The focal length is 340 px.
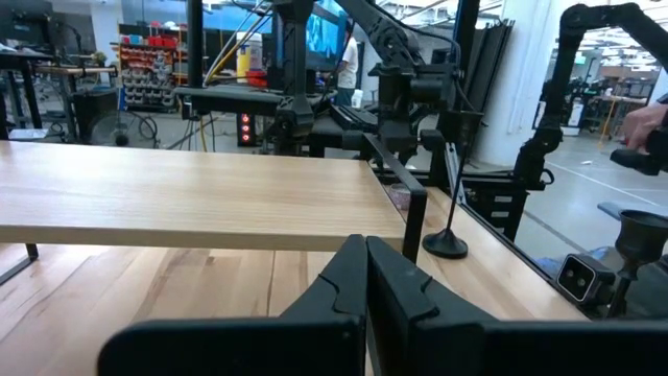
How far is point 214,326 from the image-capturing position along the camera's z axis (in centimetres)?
3.6

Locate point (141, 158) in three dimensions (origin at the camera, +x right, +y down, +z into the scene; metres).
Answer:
(-0.195, -0.034, 0.336)

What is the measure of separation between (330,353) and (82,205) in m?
0.25

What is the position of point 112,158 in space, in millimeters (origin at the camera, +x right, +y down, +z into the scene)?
(-221, -33, 330)

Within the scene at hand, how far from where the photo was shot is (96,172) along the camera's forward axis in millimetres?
290

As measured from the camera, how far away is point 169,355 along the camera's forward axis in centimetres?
3.5

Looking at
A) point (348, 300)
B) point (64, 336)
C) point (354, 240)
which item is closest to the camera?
point (348, 300)

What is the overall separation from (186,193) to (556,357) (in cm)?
26.5

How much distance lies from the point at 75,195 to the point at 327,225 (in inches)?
7.18

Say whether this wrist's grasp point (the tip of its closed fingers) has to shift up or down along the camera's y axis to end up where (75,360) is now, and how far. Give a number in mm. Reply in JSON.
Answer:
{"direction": "down", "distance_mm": 107}

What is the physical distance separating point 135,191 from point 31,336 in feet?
0.48

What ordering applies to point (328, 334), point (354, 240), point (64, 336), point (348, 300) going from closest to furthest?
point (328, 334)
point (348, 300)
point (354, 240)
point (64, 336)

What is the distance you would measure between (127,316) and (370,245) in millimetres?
293

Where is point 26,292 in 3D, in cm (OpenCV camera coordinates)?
(-28.7, 9.3, 30.9)

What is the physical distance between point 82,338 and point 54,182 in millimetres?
127

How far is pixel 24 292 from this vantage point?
30.9 centimetres

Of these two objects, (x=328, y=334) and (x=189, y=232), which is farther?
(x=189, y=232)

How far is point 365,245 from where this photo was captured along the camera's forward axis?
0.10 m

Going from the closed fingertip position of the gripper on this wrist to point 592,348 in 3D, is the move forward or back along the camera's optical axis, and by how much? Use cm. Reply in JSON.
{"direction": "back", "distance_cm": 7.5}

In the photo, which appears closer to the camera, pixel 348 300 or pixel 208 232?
pixel 348 300

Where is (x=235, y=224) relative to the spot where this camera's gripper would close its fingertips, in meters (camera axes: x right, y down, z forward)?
(-0.075, 0.001, 0.106)

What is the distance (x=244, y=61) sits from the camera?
1285 millimetres

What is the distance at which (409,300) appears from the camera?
66mm

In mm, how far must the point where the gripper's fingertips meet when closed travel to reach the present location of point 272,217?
130

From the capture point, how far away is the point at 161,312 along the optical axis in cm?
30.2

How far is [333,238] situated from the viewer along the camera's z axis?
21.1 cm
